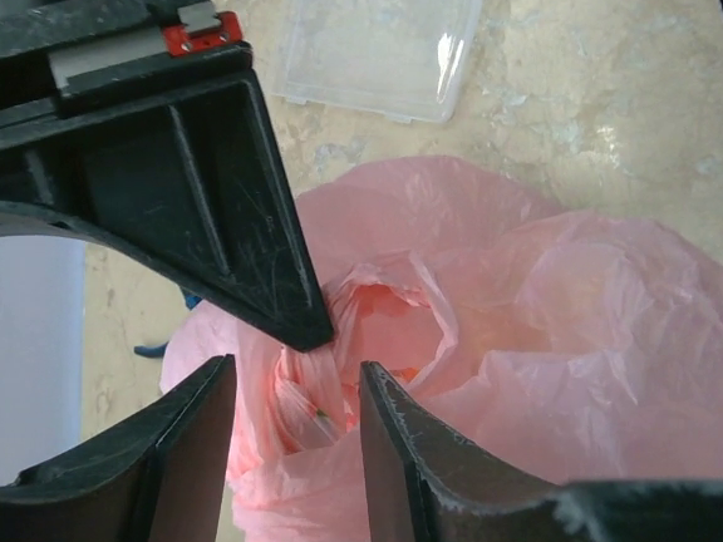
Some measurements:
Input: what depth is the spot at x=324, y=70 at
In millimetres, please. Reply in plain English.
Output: From where the picture was taken, the spot at x=324, y=70 is about 476mm away.
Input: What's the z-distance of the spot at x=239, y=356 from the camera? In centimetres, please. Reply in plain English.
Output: The camera sees the spot at x=239, y=356 at a depth of 16.7cm.
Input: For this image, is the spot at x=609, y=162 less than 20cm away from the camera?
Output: nope
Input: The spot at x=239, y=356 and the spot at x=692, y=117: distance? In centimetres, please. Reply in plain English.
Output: A straight line from the spot at x=239, y=356 to the spot at x=692, y=117 would be 27.9cm long.
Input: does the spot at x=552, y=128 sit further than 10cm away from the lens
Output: yep
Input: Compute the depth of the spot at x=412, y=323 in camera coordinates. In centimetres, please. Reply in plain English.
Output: The depth of the spot at x=412, y=323 is 18.6cm.
